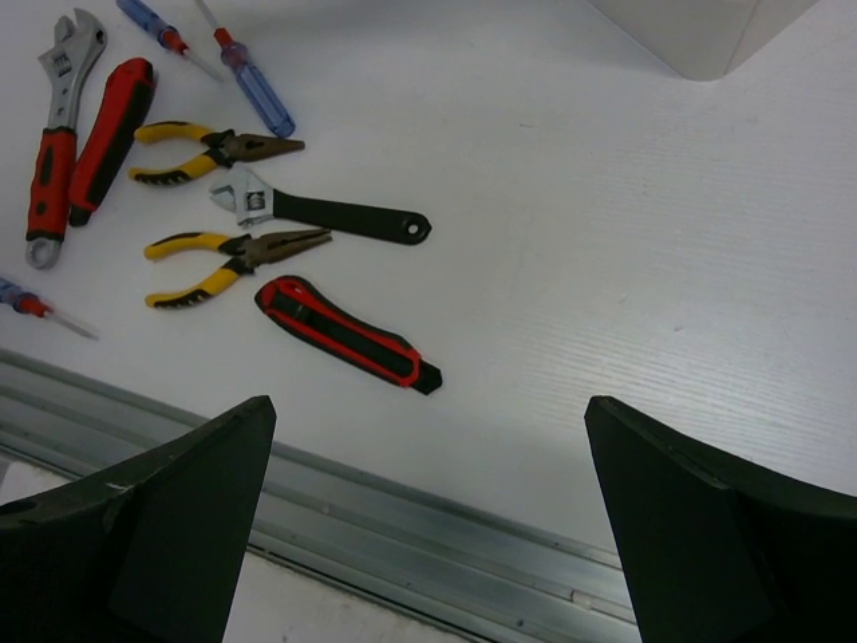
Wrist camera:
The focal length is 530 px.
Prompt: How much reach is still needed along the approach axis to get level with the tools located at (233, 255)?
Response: 24.1cm

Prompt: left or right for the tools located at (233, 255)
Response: left

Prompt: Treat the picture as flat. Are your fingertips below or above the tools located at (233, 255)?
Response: below

